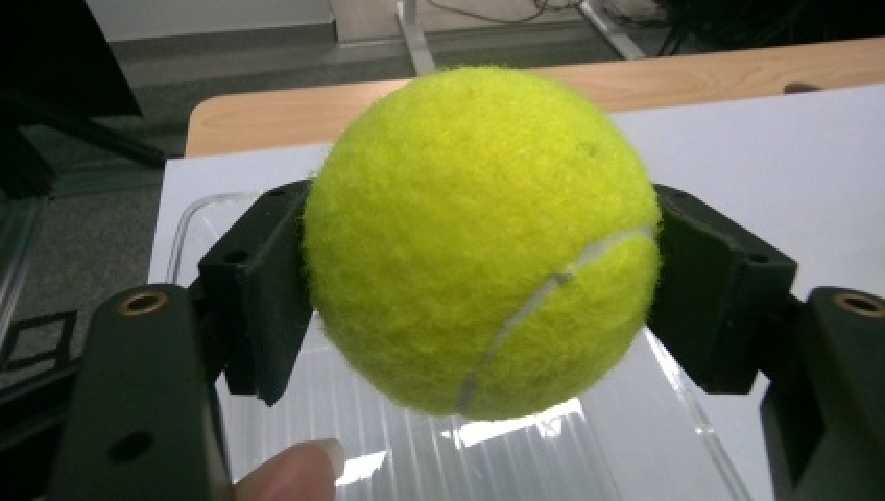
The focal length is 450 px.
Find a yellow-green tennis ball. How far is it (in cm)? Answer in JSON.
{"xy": [483, 213], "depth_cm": 5.5}
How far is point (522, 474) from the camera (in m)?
0.19
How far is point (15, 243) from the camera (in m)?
1.03
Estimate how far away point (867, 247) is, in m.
0.28
